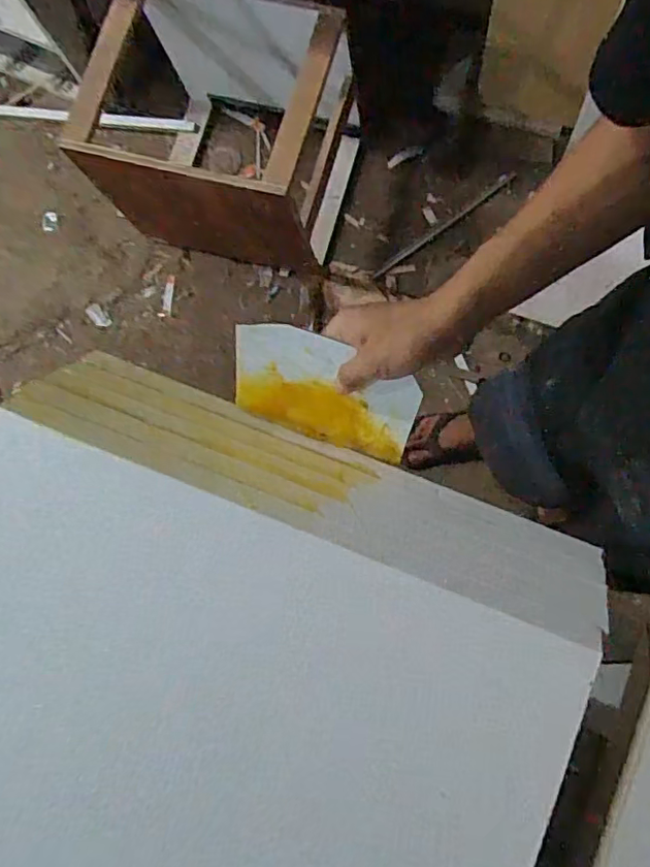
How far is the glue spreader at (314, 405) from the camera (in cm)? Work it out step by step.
Edge pixels: (235, 355), (415, 421)
Physical span ≈ 15.8 cm
Span in pixels = √((415 - 235)² + (421 - 355)²) = 192 px
Focal length ≈ 590 px
Distance from the camera = focal length × physical span / span in pixels = 590 × 15.8 / 192 = 48.6 cm
